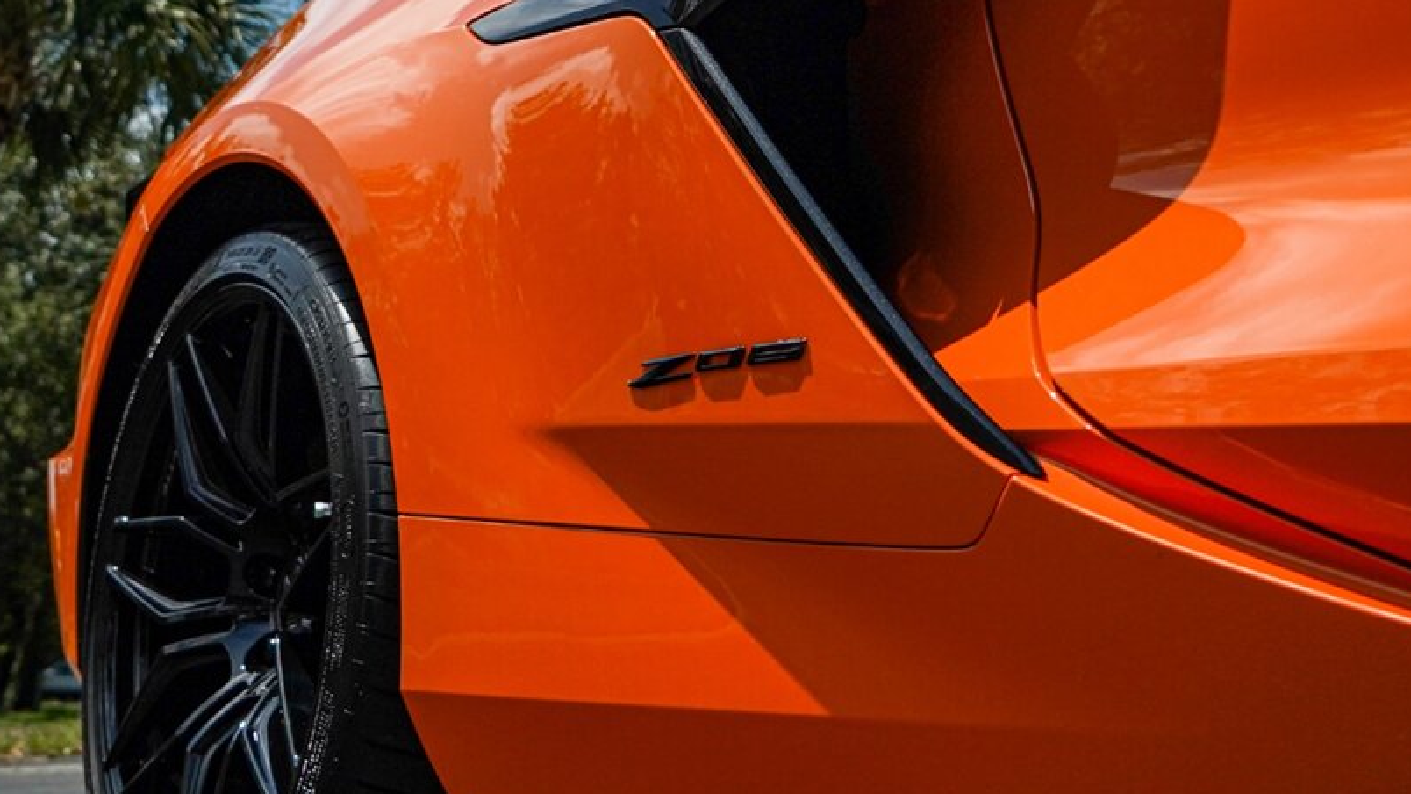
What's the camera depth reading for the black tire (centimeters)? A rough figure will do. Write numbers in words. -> Two hundred fifty-one centimetres.
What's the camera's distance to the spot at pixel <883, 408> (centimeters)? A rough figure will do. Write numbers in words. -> Two hundred eleven centimetres.
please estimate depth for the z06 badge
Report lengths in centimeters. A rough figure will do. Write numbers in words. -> Two hundred twenty centimetres.
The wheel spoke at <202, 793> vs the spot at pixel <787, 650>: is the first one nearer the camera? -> Nope.
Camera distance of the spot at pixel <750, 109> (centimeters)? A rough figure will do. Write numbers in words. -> Two hundred twenty-four centimetres.
